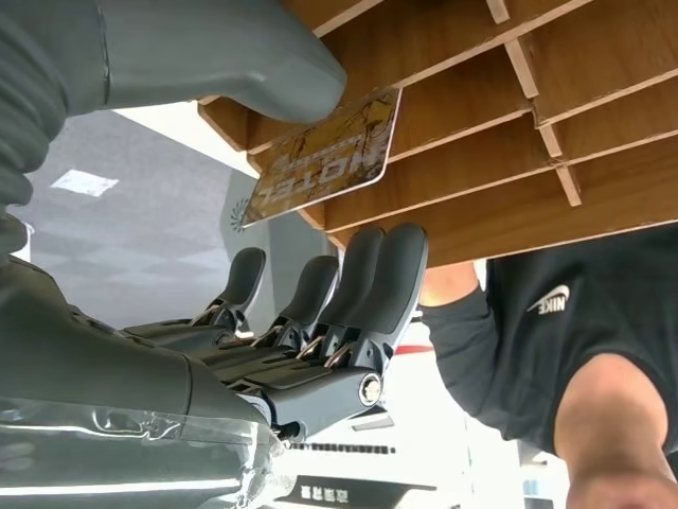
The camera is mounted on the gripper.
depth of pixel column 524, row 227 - 7 inches
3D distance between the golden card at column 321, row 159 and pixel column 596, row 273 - 27 inches
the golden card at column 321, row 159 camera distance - 6 inches
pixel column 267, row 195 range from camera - 6 inches
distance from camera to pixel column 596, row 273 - 27 inches
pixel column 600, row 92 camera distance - 5 inches
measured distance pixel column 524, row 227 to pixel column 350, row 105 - 3 inches
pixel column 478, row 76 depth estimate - 6 inches
